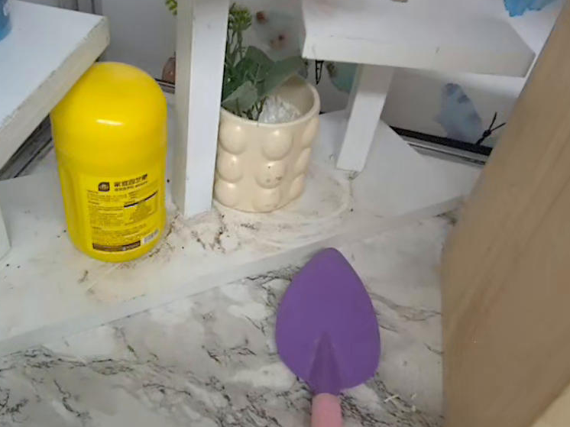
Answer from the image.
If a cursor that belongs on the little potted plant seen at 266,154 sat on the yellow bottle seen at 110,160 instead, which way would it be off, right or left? Left
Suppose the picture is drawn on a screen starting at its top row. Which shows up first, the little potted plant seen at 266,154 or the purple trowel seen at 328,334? The little potted plant
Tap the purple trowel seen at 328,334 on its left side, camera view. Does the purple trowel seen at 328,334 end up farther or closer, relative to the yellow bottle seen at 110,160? Farther
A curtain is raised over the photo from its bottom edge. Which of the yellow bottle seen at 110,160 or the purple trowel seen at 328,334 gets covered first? The purple trowel
